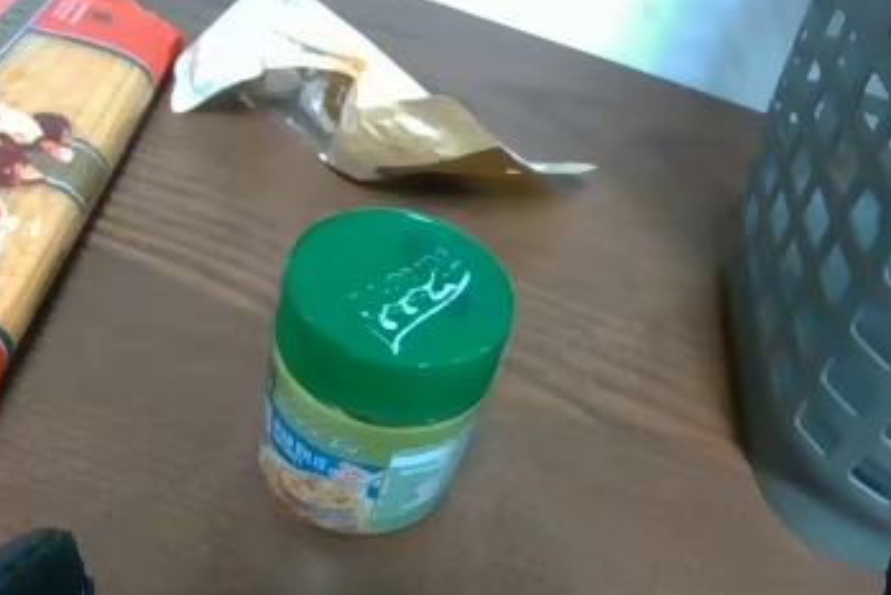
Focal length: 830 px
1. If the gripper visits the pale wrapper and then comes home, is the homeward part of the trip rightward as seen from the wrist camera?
yes
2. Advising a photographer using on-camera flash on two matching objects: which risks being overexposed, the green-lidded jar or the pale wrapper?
the green-lidded jar
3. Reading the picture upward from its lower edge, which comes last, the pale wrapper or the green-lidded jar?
the pale wrapper
